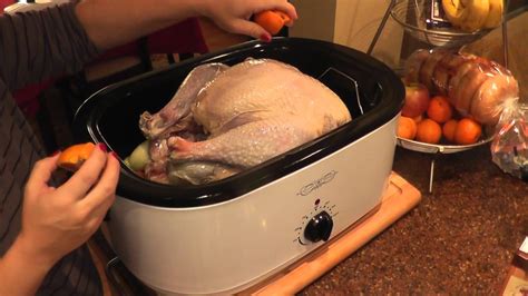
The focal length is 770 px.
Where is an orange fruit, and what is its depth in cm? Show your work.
Location: (75, 156)
Edge pixels: (59, 166), (94, 145)
Apparent size = √((94 - 59)² + (166 - 145)²) = 41 px
True size ≈ 5.9 cm
Distance = focal length · true size / apparent size = 770 · 5.9 / 41 = 110.8 cm
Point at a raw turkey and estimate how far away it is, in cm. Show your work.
Location: (237, 119)
Edge pixels: (150, 146), (333, 92)
Apparent size = √((333 - 150)² + (146 - 92)²) = 191 px
True size ≈ 33.3 cm
Distance = focal length · true size / apparent size = 770 · 33.3 / 191 = 134.2 cm
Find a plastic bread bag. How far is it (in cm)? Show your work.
Location: (463, 81)
Edge pixels: (408, 59), (515, 100)
Apparent size = √((515 - 408)² + (100 - 59)²) = 115 px
True size ≈ 24.4 cm
Distance = focal length · true size / apparent size = 770 · 24.4 / 115 = 163.4 cm
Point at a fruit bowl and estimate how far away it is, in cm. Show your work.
Location: (446, 146)
Edge pixels: (398, 145), (492, 139)
Apparent size = √((492 - 398)² + (145 - 139)²) = 94 px
True size ≈ 20.1 cm
Distance = focal length · true size / apparent size = 770 · 20.1 / 94 = 164.6 cm
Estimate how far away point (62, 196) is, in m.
1.088
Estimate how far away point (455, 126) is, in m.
1.654
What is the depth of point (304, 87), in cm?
137.5
